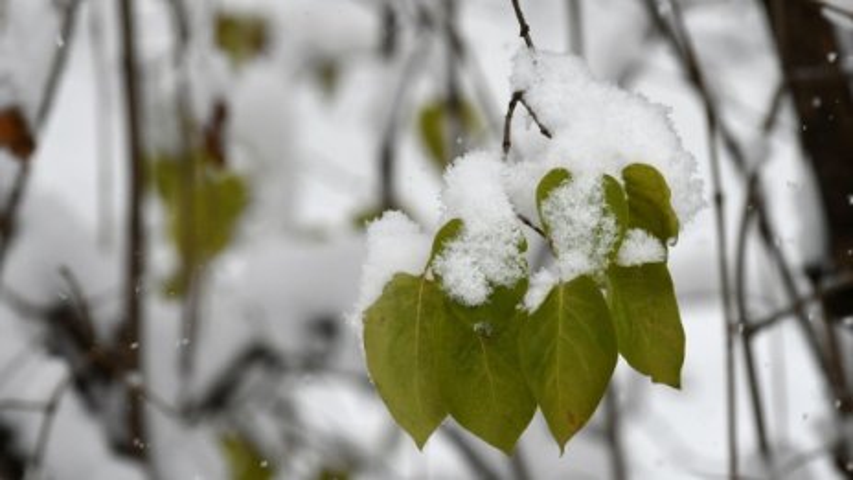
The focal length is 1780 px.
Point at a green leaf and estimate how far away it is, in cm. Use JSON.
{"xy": [568, 355], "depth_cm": 57.0}
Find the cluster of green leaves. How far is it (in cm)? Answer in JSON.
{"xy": [530, 344], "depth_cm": 57.6}
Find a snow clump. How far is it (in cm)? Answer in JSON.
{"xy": [480, 230], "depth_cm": 58.9}
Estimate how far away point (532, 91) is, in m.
0.65
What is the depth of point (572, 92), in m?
0.65
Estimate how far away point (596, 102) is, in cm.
64.8
